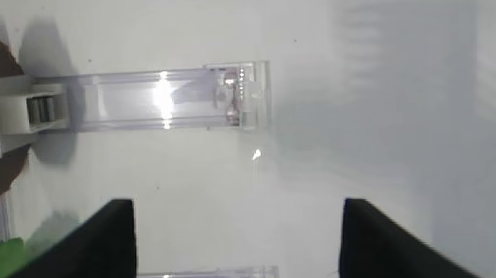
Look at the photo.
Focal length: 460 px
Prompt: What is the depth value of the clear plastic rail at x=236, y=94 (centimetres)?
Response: 26.5

